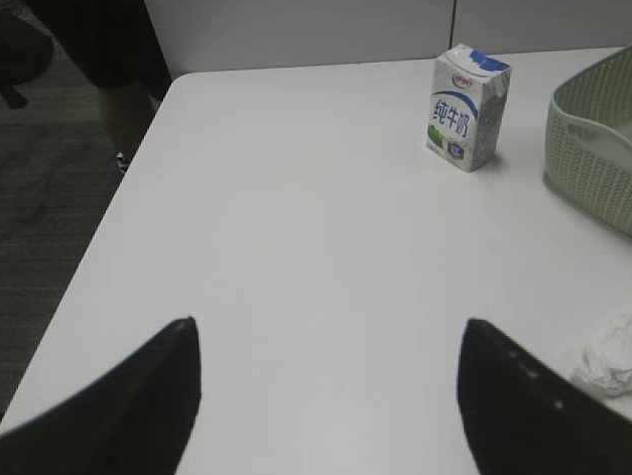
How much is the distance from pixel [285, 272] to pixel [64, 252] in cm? 119.2 cm
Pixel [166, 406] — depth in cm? 9.9 cm
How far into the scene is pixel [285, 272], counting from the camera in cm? 44.3 cm
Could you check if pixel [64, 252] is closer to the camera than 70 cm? No
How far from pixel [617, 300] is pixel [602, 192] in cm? 9.1 cm
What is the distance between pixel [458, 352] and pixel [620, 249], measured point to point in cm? 17.7 cm
